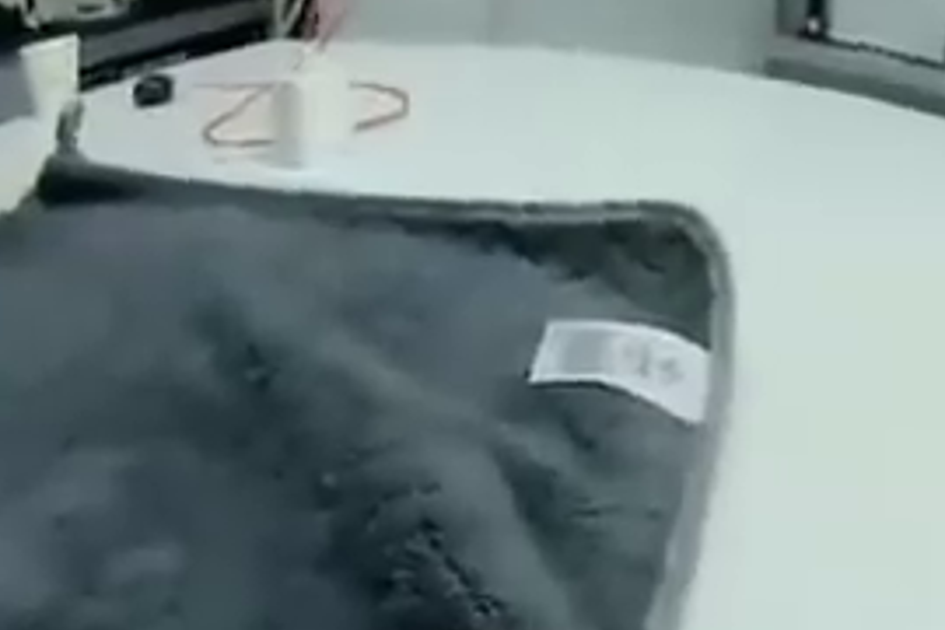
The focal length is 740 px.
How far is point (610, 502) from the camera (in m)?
0.17
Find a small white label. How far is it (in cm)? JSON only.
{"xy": [649, 362], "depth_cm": 21.1}
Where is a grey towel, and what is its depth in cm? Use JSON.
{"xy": [190, 484], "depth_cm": 17.7}
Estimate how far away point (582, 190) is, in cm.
40.9
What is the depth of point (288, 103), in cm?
40.9
